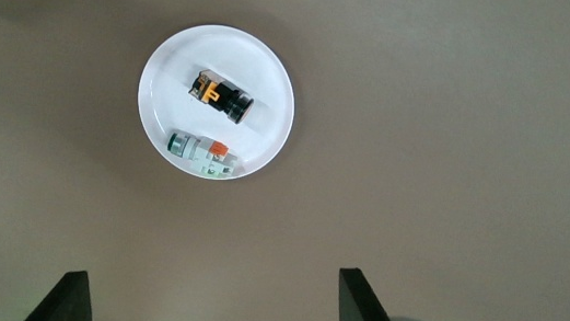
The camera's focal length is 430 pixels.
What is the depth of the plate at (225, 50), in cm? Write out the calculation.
Real span: about 18.3 cm
Edge pixels: (138, 102), (293, 102)
Span in pixels = 293 - 138 = 155 px
Depth = focal length * real span / span in pixels = 430 * 18.3 / 155 = 50.8 cm
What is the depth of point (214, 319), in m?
0.598
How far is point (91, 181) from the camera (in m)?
0.565
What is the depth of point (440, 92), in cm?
46.7
